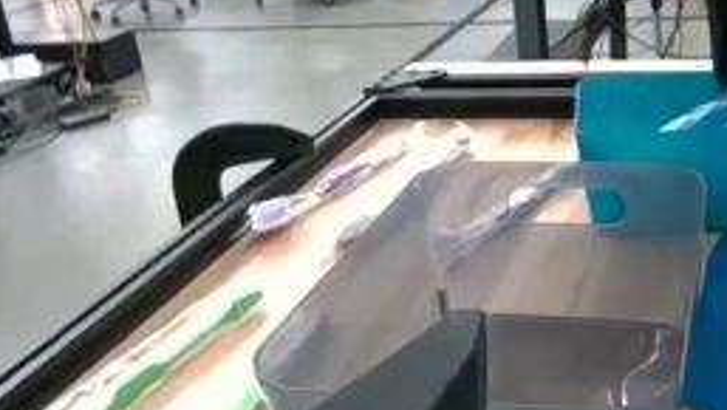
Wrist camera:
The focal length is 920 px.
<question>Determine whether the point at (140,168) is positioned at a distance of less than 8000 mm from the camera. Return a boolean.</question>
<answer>True</answer>
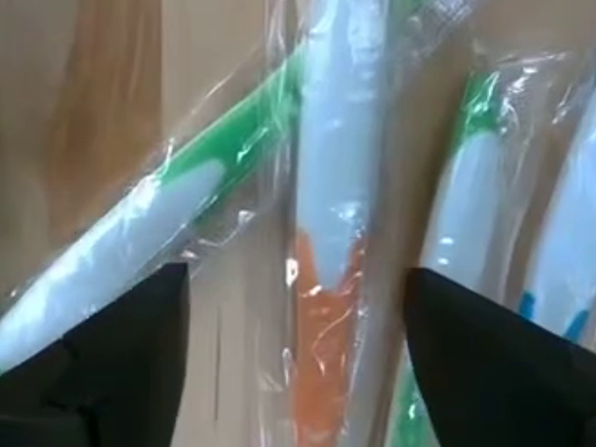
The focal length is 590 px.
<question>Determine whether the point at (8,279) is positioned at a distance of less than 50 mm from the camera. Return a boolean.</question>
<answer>False</answer>
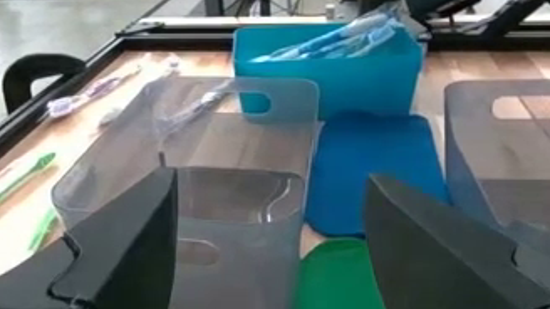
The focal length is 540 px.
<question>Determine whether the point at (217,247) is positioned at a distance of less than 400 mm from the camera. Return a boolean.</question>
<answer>True</answer>
